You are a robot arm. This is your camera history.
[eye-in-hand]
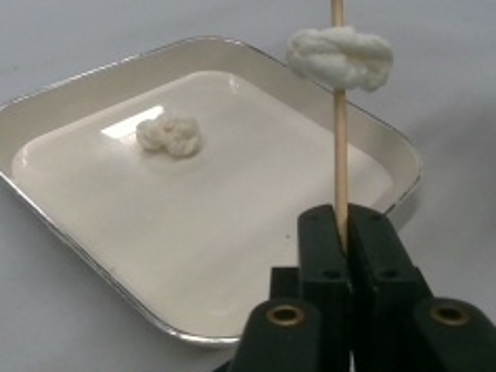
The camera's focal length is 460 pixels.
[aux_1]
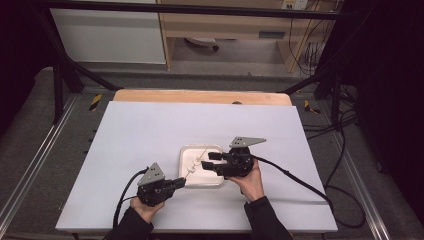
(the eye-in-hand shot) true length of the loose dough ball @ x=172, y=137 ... 2.8cm
